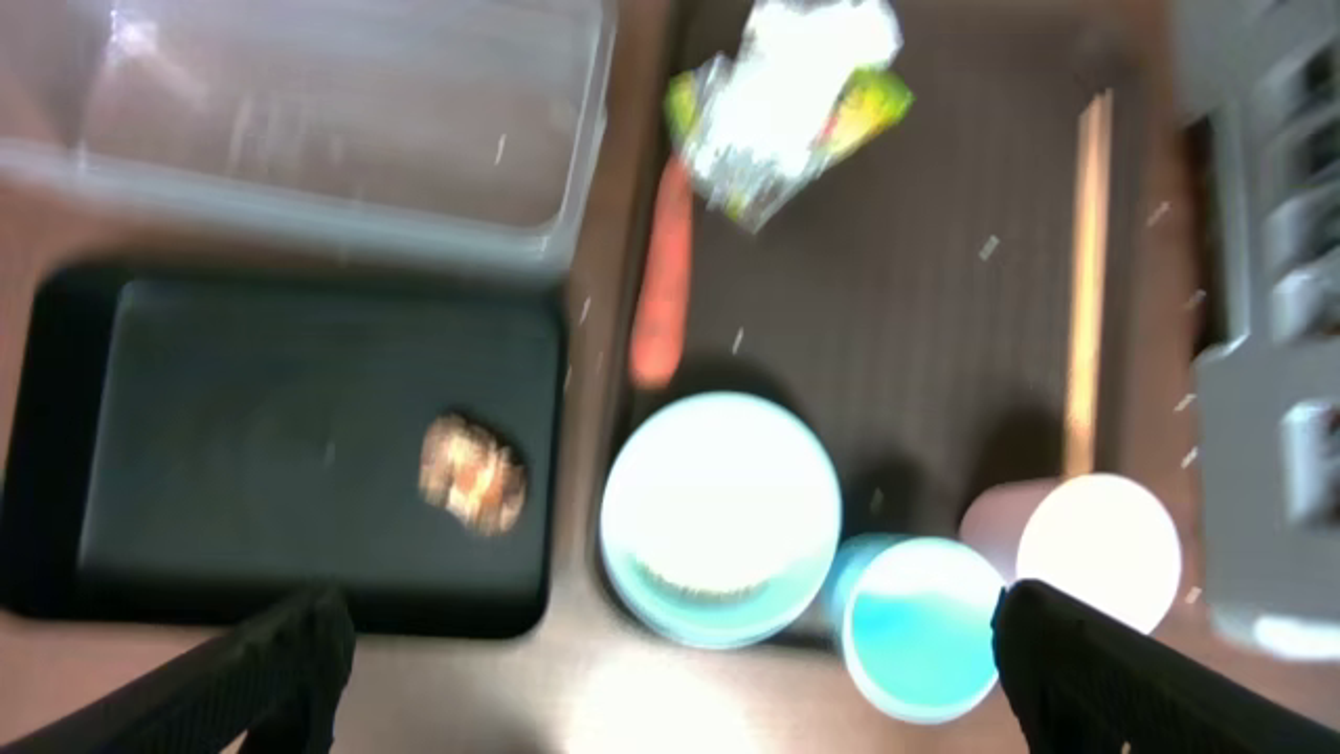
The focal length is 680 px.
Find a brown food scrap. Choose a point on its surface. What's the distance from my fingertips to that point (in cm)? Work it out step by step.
Where the fingertips would meet: pixel (668, 619), depth ≈ 9.5 cm
Brown food scrap: pixel (472, 474), depth ≈ 36.4 cm
Ahead = object depth - fingertip depth = 36.4 - 9.5 = 26.9 cm
Right of the fingertips ≈ -10.8 cm
Down from the fingertips ≈ 1.8 cm
Total distance = √(ahead² + right² + down²) = √(26.9² + (-10.8)² + 1.8²) = 29.0 cm
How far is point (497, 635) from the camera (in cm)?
37.4
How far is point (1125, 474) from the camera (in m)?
0.407
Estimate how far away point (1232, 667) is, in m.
0.400
